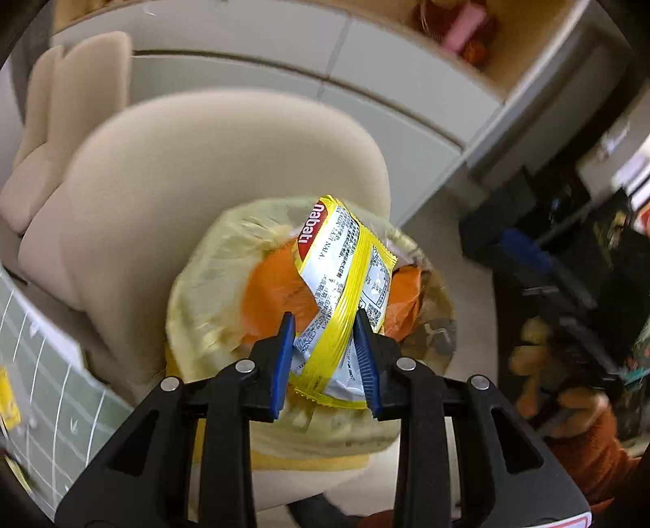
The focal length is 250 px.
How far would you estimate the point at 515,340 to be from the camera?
1.128 meters

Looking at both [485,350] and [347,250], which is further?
[485,350]

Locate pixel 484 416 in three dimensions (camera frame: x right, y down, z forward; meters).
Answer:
(0.044, 0.044, 0.048)

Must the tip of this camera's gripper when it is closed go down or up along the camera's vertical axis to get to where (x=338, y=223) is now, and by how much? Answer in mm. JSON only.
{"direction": "up", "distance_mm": 54}

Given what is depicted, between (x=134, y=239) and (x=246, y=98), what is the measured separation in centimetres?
15.7

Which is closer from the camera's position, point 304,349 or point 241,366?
point 241,366

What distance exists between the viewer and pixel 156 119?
0.140m

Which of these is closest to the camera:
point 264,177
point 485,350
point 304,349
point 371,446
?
point 304,349

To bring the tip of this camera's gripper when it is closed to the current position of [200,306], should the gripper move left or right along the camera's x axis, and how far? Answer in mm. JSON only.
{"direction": "left", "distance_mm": 78}

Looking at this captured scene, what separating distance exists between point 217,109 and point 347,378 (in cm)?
21.0

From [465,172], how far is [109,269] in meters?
2.604

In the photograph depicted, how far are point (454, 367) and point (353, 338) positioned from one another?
1271 millimetres

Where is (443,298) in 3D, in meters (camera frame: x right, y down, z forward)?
(0.109, 0.036, 0.207)

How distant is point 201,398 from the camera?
64 millimetres

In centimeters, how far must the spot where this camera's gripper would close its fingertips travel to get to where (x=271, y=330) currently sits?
3.1

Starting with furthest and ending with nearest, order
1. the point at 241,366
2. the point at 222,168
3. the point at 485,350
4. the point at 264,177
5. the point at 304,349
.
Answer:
the point at 485,350 > the point at 264,177 > the point at 222,168 > the point at 304,349 > the point at 241,366

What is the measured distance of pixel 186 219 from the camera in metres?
0.198

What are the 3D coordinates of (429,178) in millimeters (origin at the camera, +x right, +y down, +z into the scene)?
(312, -236, 663)

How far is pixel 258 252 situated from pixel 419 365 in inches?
5.70

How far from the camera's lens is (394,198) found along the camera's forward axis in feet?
2.494

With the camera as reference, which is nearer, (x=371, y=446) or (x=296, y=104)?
(x=371, y=446)

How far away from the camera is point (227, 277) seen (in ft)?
0.518

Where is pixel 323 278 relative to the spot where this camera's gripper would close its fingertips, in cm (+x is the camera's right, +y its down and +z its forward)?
(0.0, -2.5, -1.2)

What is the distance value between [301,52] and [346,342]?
600 mm

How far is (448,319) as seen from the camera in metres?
0.190

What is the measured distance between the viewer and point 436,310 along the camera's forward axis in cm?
20.3

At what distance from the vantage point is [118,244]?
0.546 feet
